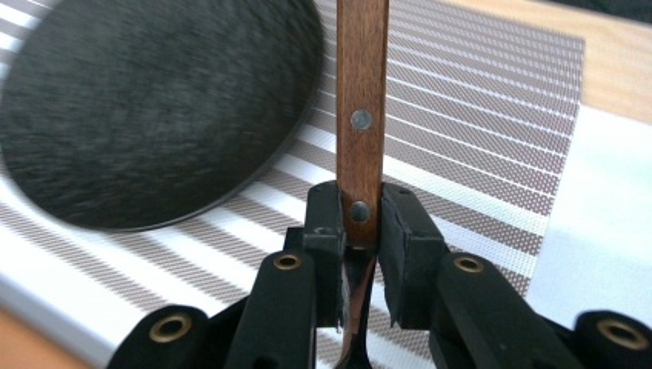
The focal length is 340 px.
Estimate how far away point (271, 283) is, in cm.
6.2
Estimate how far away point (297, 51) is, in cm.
20.6
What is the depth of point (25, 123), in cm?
20.8
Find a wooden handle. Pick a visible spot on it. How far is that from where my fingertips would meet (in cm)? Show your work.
Where the fingertips would meet: pixel (351, 203), depth ≈ 11.2 cm
Wooden handle: pixel (359, 57), depth ≈ 8.1 cm
Ahead = object depth − fingertip depth = 8.1 − 11.2 = -3.1 cm
Right of the fingertips ≈ -0.1 cm
Down from the fingertips ≈ -3.7 cm
Total distance = √(ahead² + right² + down²) = √((-3.1)² + (-0.1)² + (-3.7)²) = 4.8 cm
